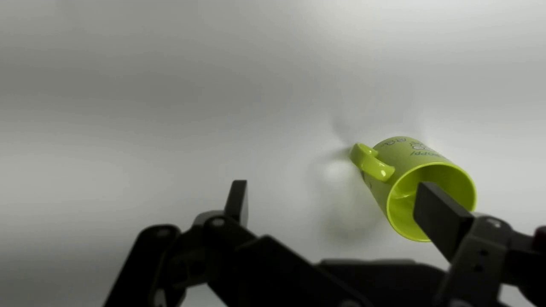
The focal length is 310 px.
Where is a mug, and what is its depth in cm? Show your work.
Pixel: (405, 155)
Opposite edges: (377, 202), (447, 158)
Span in pixels = √((447 − 377)² + (202 − 158)²) = 83 px
True span ≈ 7.9 cm
Depth = focal length × true span / span in pixels = 310 × 7.9 / 83 = 29.5 cm
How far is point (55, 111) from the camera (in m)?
0.37
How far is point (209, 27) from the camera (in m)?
0.34
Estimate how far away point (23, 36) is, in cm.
34.1
